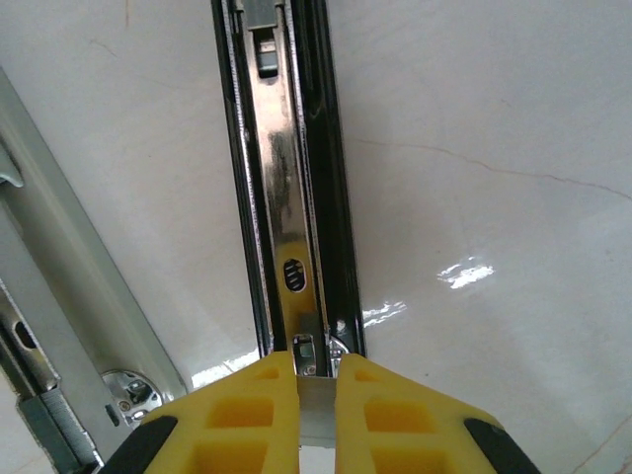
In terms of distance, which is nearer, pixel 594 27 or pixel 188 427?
pixel 188 427

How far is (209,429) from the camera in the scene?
2.41 inches

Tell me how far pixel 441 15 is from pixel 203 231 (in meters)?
0.097

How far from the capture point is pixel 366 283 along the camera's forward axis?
130mm

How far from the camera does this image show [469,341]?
133 mm

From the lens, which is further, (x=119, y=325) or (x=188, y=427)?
(x=119, y=325)

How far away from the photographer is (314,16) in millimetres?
107

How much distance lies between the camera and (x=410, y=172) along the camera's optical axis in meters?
0.121

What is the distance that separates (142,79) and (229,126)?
0.035m

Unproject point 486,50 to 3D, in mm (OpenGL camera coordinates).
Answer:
(50, 54, -111)

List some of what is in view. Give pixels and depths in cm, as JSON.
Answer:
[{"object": "black stapler", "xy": [288, 188], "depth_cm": 11.2}]

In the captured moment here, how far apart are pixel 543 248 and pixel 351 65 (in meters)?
0.084

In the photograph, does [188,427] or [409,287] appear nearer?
[188,427]

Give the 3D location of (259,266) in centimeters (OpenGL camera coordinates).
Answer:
(-1.7, -0.9, -12.0)

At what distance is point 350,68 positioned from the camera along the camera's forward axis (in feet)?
0.376

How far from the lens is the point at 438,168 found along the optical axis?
0.393ft

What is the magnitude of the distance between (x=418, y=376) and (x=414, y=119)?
8.8cm

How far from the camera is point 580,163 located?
0.384 ft
